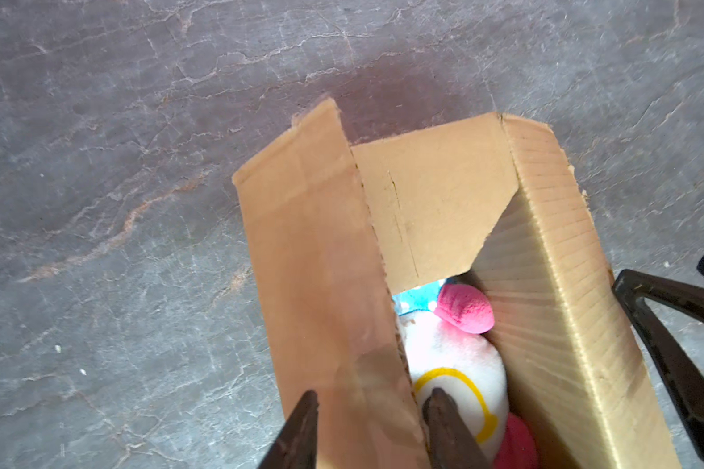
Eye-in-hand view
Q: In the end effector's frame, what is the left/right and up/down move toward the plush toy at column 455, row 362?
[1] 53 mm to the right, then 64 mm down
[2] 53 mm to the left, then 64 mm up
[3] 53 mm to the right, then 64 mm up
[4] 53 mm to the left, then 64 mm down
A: [1]
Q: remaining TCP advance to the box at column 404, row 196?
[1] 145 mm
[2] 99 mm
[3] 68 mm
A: [3]
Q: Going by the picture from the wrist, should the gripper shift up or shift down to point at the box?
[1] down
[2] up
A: [2]
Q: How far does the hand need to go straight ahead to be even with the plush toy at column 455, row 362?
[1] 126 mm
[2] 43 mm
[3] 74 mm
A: [3]
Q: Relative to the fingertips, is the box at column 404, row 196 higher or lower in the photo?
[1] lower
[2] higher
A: [2]
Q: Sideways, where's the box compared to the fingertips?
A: 16 mm to the right
